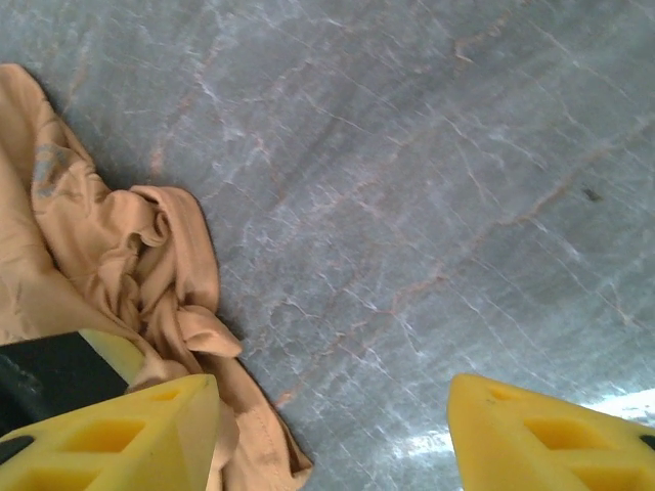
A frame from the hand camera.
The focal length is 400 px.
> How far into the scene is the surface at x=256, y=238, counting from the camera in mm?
225 millimetres.
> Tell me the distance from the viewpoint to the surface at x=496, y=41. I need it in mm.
157 millimetres.
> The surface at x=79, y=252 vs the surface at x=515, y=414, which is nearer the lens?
The surface at x=515, y=414.
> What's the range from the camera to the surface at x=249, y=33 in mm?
211 millimetres.
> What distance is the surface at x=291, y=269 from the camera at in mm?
216 millimetres.
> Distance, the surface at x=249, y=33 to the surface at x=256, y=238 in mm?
110 millimetres.
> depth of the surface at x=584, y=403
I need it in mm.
157 millimetres.
